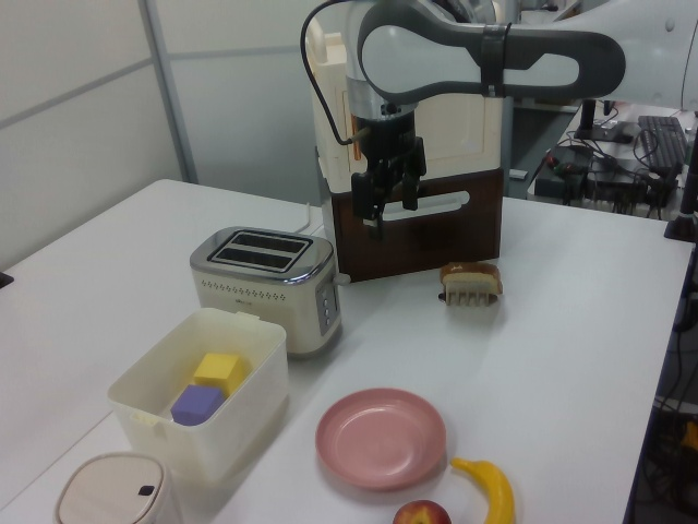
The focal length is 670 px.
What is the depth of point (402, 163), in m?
0.882
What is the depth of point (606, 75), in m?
0.587
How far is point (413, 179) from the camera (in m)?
0.916
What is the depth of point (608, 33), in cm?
58.0
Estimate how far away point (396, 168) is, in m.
0.865
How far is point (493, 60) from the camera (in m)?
0.616
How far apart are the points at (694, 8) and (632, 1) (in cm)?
5.2
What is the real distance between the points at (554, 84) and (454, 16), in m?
0.135
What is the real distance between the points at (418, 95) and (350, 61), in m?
0.154
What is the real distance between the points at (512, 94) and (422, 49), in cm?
9.5
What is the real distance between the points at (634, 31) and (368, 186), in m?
0.355
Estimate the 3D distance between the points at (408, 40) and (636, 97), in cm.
21.8
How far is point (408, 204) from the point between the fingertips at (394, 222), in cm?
4.4
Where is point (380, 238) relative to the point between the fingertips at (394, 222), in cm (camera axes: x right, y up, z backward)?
-2.2, -2.4, 3.8
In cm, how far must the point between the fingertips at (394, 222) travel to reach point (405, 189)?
5.3
